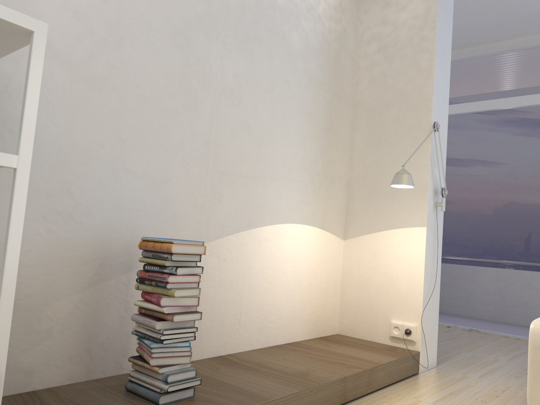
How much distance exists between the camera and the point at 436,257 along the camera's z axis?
3.70 metres

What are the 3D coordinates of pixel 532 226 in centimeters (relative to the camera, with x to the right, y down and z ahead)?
(557, 51, 994)

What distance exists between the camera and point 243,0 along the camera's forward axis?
118 inches

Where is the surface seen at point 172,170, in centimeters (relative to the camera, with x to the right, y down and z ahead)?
(-54, -18, 258)

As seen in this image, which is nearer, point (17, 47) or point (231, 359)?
point (17, 47)

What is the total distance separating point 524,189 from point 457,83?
13.8 ft

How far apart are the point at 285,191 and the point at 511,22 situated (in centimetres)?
384

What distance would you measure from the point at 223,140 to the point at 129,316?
1.17 m

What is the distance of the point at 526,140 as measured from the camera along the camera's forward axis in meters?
10.1

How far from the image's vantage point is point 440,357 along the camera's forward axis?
13.3 ft

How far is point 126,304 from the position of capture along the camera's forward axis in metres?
2.36

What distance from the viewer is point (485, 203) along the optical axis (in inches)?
393

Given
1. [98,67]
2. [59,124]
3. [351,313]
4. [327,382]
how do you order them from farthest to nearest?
[351,313]
[327,382]
[98,67]
[59,124]

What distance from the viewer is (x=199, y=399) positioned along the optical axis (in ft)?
6.77

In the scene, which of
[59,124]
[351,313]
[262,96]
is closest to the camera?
[59,124]

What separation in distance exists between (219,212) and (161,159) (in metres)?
0.52

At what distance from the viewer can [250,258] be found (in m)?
3.07

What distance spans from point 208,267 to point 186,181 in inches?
21.0

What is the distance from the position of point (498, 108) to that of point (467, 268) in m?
2.39

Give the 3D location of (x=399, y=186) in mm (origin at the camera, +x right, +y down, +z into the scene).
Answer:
(868, -104, 3134)

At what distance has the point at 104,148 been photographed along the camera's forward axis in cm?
226

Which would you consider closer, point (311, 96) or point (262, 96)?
point (262, 96)

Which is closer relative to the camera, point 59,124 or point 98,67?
point 59,124
